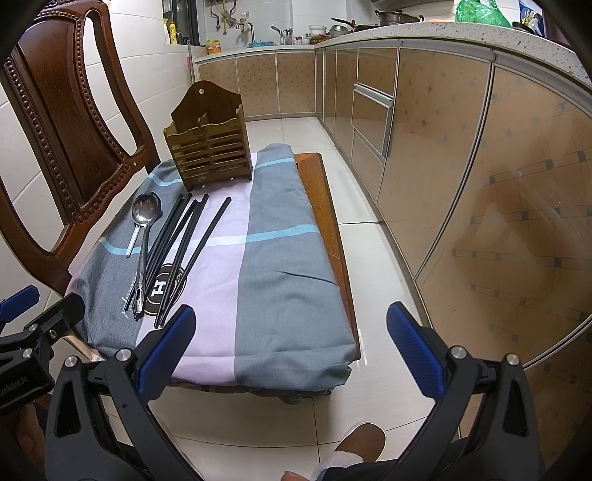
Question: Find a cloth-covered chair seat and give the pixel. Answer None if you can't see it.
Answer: (274, 266)

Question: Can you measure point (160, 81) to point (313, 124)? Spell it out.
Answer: one hundred thirty-eight centimetres

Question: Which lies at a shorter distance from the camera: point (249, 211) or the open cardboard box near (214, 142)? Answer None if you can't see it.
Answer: None

